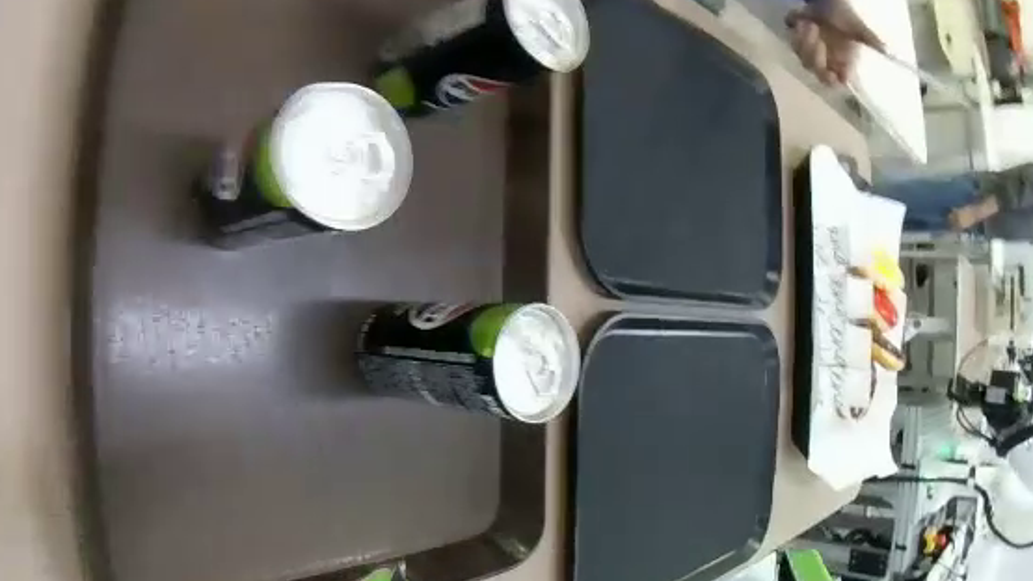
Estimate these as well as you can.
The estimated width of the can near 505,360 is 0.047 metres.
Seen from the camera, the brown tray near 244,475 lies at a depth of 0.305 metres.
Measured point to point, the brown tray near 244,475 and the can near 505,360 are 0.149 metres apart.
